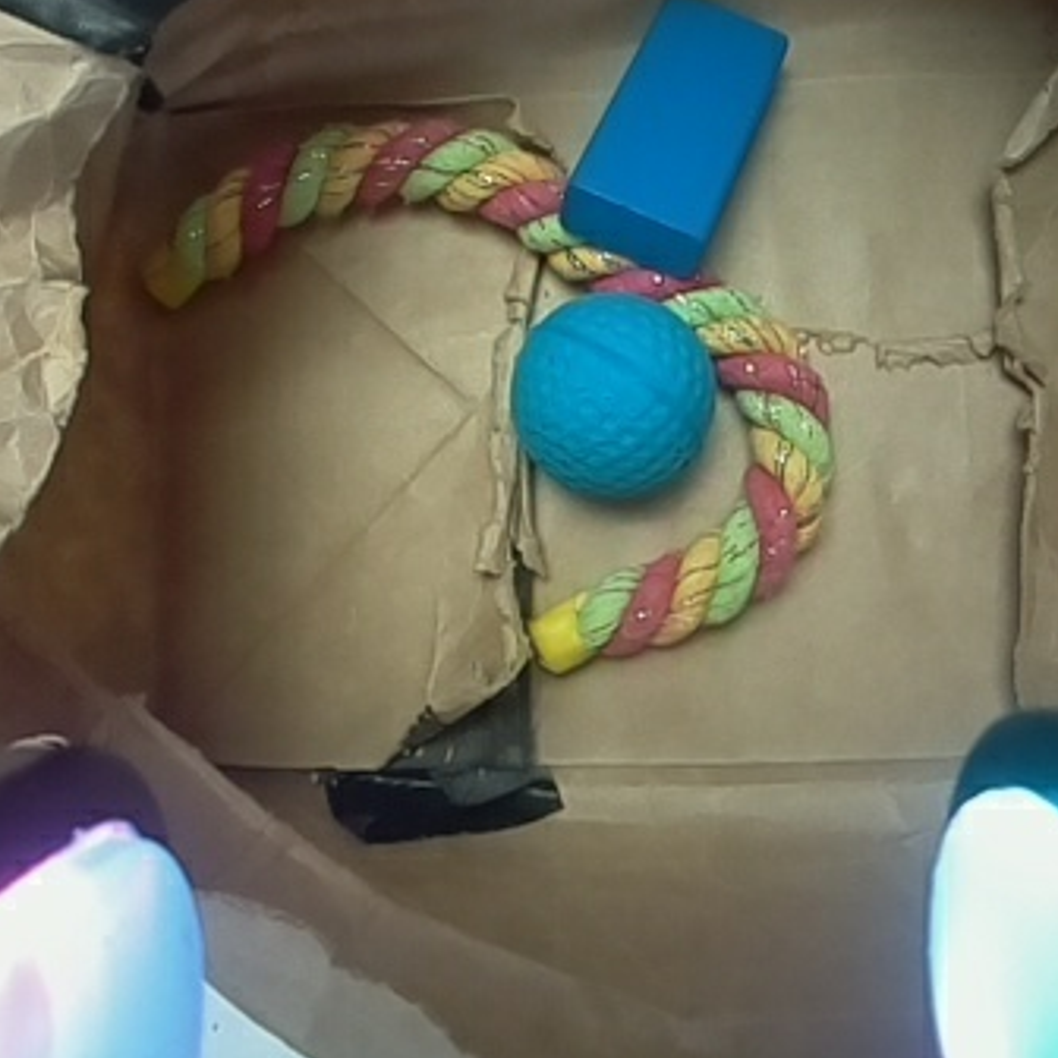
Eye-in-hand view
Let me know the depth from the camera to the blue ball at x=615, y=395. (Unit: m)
around 0.191 metres
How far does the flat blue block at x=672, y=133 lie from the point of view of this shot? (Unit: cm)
around 21.1 centimetres
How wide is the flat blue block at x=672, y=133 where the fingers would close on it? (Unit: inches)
around 1.2 inches
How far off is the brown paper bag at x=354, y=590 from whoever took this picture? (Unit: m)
around 0.230 metres
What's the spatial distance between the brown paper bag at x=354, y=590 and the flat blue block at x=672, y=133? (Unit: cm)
around 11.9 centimetres
